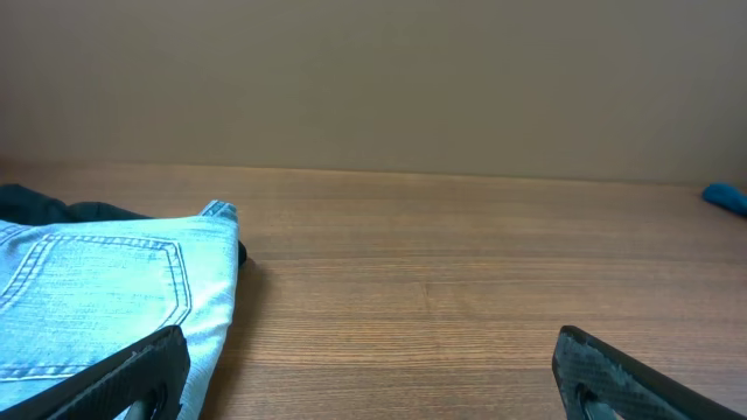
fingertips → the denim at [105, 280] - 27.0 centimetres
